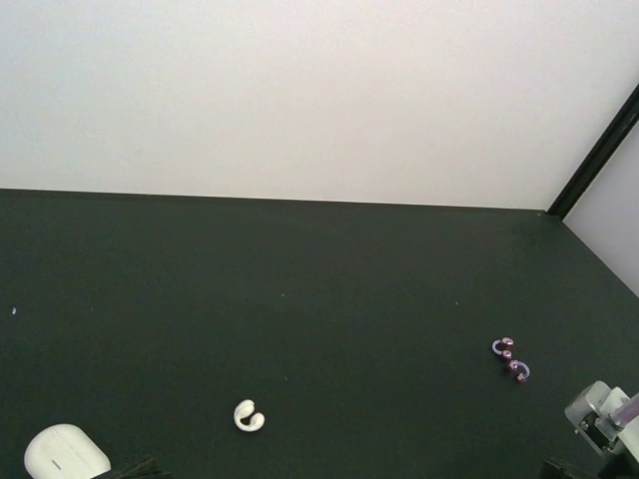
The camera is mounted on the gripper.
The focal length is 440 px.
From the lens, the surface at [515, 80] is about 26.7in away.
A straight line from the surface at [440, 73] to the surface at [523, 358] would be 16.6in long.
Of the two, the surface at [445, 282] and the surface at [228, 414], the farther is the surface at [445, 282].
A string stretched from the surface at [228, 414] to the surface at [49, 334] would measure 7.4in.
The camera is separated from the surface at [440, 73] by 25.0in.
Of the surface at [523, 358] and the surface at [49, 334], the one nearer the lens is the surface at [49, 334].
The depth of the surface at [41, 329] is 17.0in.
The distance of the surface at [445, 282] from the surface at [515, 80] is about 13.7in.
